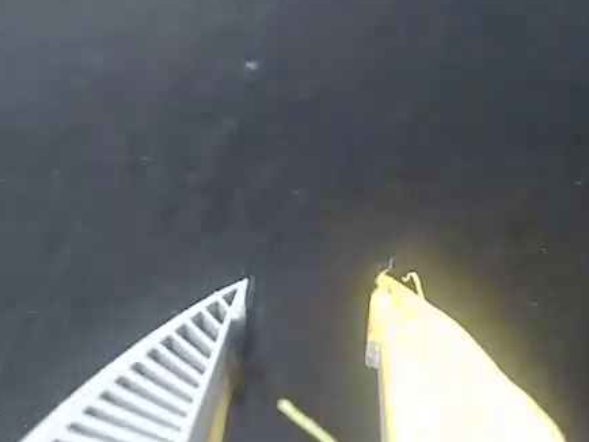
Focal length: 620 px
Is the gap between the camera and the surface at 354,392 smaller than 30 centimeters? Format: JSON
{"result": true}
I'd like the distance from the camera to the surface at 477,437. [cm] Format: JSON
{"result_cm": 8.5}
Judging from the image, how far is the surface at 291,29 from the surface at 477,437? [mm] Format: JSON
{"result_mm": 290}
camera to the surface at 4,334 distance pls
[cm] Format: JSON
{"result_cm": 26.7}
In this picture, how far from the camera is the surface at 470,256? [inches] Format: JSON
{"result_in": 10.1}
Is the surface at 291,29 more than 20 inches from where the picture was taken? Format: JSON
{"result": false}
